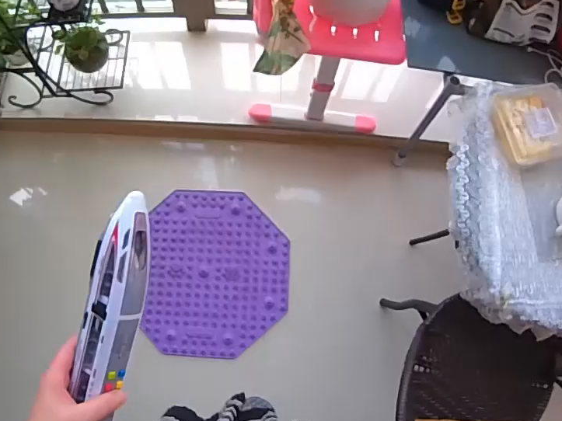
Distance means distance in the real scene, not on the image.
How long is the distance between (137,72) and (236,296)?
3.355ft

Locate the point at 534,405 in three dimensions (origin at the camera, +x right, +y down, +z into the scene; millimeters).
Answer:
(657, 488, 1019)

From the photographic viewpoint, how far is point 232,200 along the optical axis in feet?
4.92

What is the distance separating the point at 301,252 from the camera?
1.75 m

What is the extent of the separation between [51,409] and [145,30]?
1.44 m

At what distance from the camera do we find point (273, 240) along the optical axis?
1480 mm

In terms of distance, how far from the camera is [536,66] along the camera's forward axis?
3.772 ft

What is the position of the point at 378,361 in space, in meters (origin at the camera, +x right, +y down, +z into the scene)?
(0.309, 0.461, 1.403)

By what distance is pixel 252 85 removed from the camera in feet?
6.73

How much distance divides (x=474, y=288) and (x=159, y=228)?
93.8 cm

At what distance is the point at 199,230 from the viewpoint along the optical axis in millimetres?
1478

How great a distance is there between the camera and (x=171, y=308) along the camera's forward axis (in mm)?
1381

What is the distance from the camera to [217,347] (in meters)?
1.37

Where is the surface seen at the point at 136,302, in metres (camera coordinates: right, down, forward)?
(-0.138, 0.090, 0.444)

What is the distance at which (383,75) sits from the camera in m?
1.86
